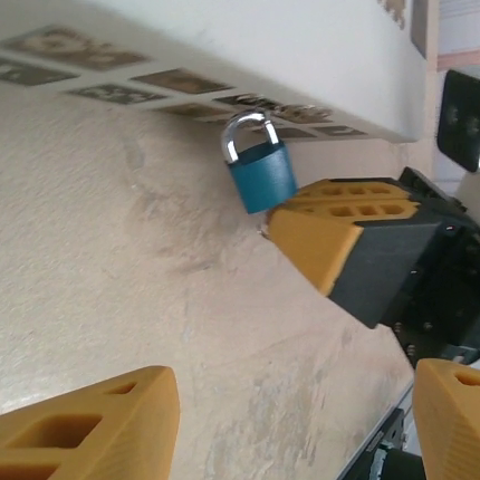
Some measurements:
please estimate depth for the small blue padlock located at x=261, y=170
17.1 centimeters.

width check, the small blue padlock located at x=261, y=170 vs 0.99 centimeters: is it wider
Yes.

